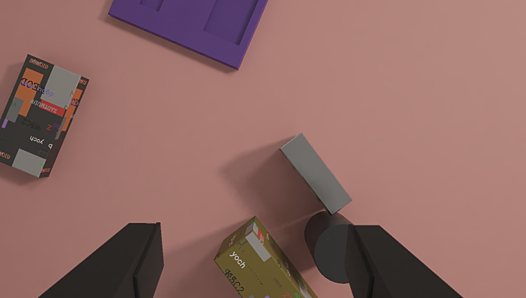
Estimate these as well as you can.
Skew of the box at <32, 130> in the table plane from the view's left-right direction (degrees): 68
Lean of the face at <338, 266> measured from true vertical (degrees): 90
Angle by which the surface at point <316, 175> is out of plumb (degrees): 90
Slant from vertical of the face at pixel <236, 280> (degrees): 90
